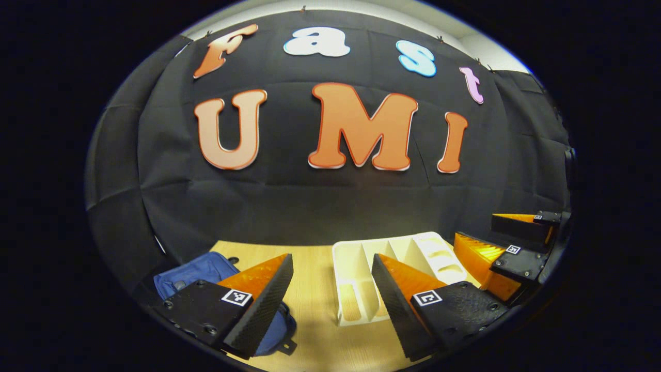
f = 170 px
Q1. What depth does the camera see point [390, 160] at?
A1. about 21.9 in

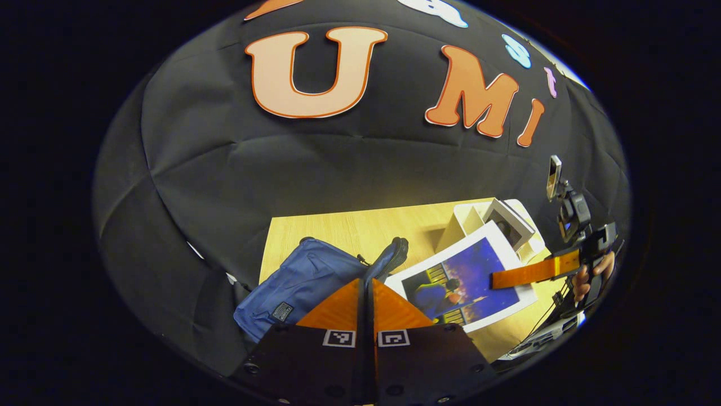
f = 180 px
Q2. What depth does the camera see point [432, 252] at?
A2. about 21.9 in

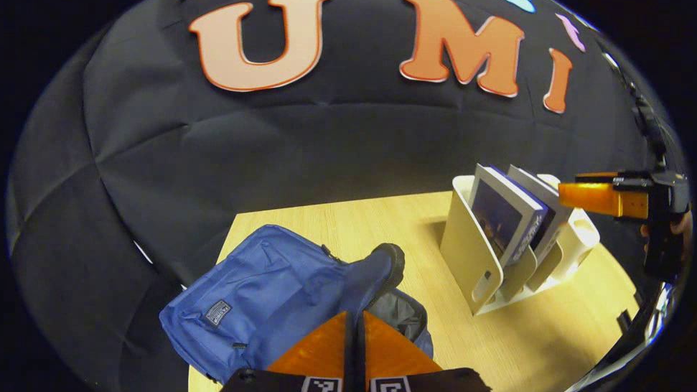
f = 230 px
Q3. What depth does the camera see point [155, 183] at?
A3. about 19.0 in

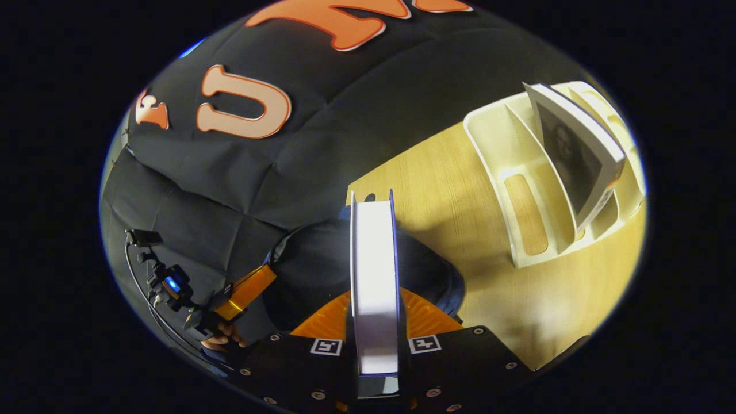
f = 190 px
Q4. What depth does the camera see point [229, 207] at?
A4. about 24.5 in

